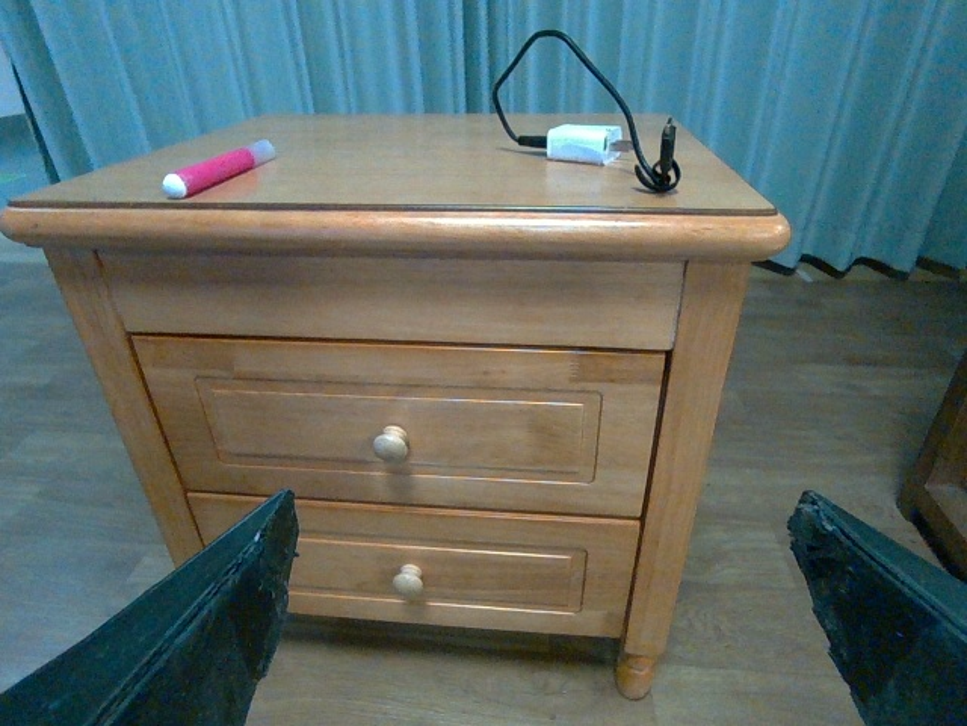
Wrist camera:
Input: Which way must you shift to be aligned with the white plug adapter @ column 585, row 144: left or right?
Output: right
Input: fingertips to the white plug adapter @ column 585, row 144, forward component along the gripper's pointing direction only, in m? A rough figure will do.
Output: 0.37
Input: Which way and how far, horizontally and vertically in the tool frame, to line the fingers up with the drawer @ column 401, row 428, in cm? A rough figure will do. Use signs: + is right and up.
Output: -7, -18
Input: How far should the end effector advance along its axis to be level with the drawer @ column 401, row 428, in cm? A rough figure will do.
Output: 28
